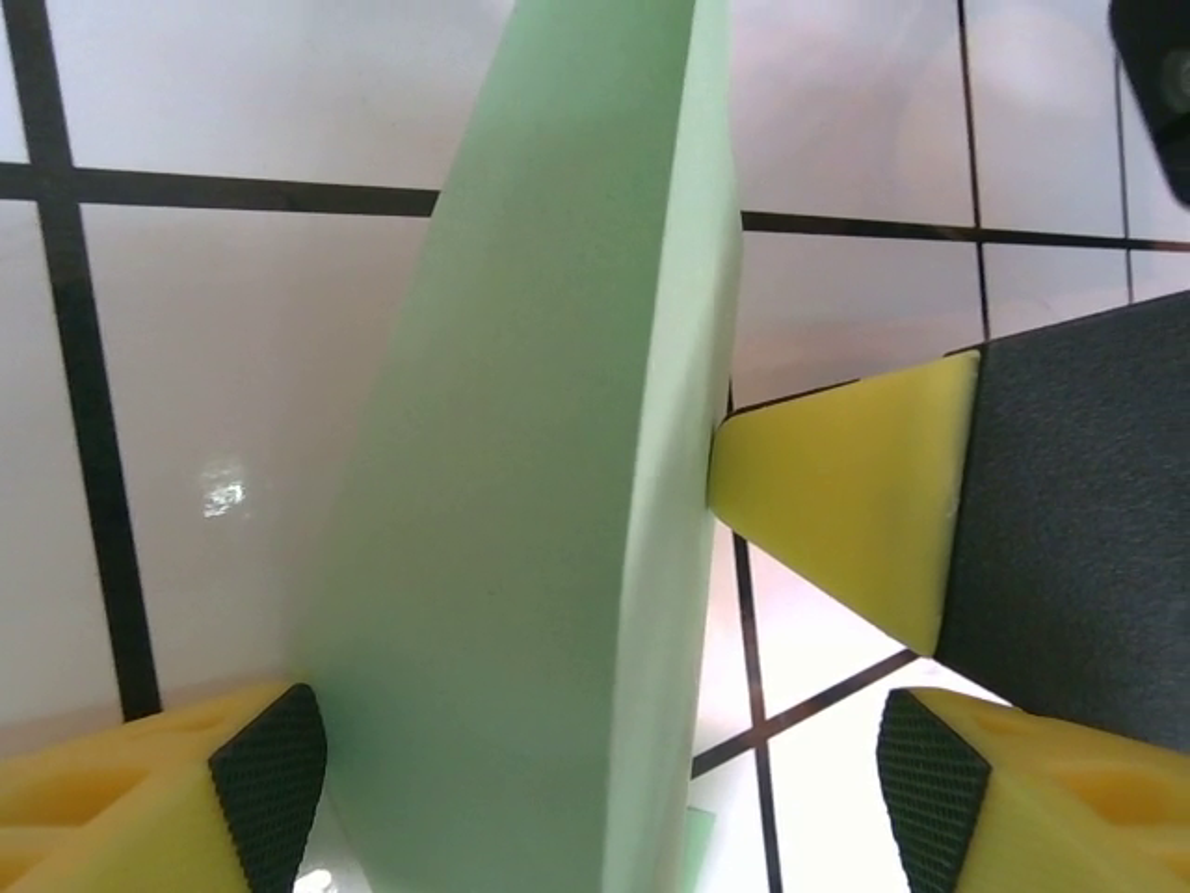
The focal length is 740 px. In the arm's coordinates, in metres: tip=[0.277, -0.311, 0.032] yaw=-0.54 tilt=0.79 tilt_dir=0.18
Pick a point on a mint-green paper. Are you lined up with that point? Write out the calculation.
Mint-green paper: at (439, 659)
Where the gripper would land, going straight down: (508, 677)
Error right in the image: about -0.021 m
Error up in the image: about 0.010 m
Image right, in the arm's axes = (cos(yaw), sin(yaw)) = (cos(-0.54), sin(-0.54)) = (0.858, -0.514)
Image up, in the arm's axes = (-sin(yaw), cos(yaw)) = (0.514, 0.858)
Move = error right * image right + error up * image up = -0.021 * (0.858, -0.514) + 0.010 * (0.514, 0.858) = (-0.013, 0.019) m
Target = tip + move = (0.277, -0.311) + (-0.013, 0.019) = (0.264, -0.292) m
Length of the move = sqrt((-0.013)^2 + 0.019^2) = 0.023 m
Lined up (within 0.02 m)? 0.023 >= 0.02, so no
